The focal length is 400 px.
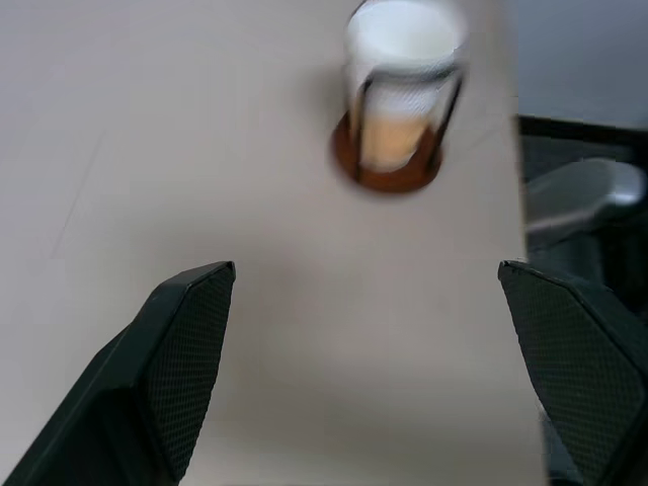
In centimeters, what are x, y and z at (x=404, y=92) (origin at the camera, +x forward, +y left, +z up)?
(26.6, -5.4, 10.2)

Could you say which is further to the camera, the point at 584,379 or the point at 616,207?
the point at 616,207

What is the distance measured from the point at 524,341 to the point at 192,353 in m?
0.073

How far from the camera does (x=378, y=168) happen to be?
35.3 centimetres

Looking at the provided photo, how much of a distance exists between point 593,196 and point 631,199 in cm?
4.0

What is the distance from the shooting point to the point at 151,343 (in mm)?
63

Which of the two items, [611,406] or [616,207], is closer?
[611,406]

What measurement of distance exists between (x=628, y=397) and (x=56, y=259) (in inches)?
15.36

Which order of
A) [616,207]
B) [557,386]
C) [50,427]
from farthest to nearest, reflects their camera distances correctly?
[616,207]
[557,386]
[50,427]

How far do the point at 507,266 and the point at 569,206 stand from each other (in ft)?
1.667

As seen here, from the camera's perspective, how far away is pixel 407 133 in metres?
0.307

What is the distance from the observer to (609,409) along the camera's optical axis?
64 mm

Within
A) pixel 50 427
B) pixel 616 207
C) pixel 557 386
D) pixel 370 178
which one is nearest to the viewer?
pixel 50 427

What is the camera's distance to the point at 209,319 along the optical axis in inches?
3.28

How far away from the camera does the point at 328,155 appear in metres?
0.380

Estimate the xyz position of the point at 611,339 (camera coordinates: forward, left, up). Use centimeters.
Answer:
(6.4, -4.6, -1.5)

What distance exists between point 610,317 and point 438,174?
31.8 cm

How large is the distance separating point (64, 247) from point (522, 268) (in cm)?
36.7

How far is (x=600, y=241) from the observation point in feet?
1.728

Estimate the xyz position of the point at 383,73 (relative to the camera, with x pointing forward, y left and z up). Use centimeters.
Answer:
(25.8, -3.8, 11.1)

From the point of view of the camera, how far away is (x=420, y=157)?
1.179 feet

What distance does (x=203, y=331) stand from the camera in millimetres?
80

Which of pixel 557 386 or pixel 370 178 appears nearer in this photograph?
pixel 557 386
